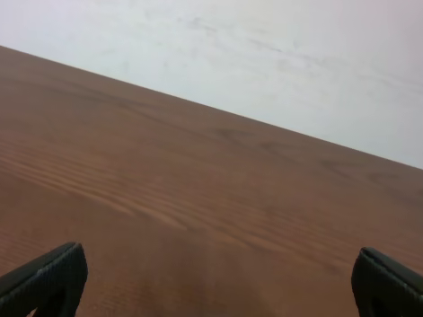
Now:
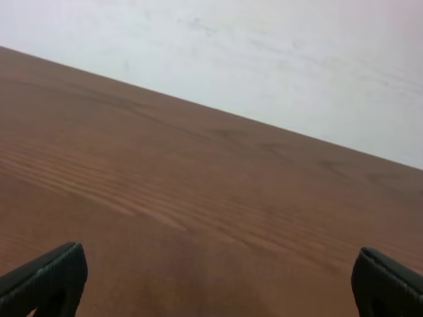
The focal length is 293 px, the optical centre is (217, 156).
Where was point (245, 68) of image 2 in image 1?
[245, 68]
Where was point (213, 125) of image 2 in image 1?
[213, 125]
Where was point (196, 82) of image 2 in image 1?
[196, 81]
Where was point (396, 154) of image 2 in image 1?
[396, 154]
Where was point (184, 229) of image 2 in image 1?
[185, 229]
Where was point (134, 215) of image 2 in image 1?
[134, 214]
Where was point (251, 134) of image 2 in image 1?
[251, 134]
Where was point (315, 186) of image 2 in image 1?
[315, 186]
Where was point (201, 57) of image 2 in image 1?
[201, 57]
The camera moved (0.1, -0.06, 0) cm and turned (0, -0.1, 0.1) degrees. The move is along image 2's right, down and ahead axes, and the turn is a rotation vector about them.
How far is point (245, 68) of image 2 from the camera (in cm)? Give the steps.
Same point in image 1: (245, 68)
Lens distortion: small
Corrected for the turn = (245, 68) rotated by (0, 0.1, -0.1) degrees = (245, 68)
Shift in x = 245 - 245 = 0 px, too small to triangulate
Depth: about 59.0 cm
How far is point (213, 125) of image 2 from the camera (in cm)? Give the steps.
Same point in image 1: (213, 125)
Lens distortion: small
Corrected for the turn = (213, 125) rotated by (0, 0.1, -0.1) degrees = (213, 125)
Shift in x = 213 - 213 = 0 px, too small to triangulate
Depth: about 55.9 cm
